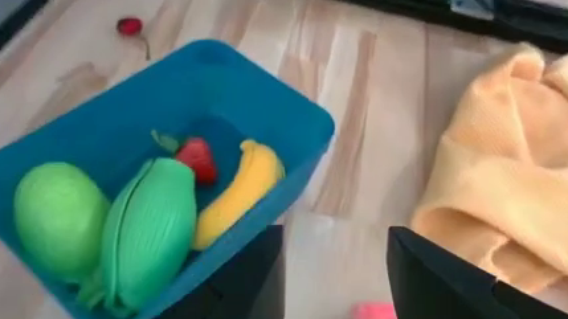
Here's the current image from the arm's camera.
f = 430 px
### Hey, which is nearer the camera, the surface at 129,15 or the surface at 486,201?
The surface at 486,201

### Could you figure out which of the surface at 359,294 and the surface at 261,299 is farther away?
The surface at 359,294

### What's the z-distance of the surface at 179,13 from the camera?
43.8 cm

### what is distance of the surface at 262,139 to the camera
33.8 cm

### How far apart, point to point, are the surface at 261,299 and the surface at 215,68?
28.0 cm

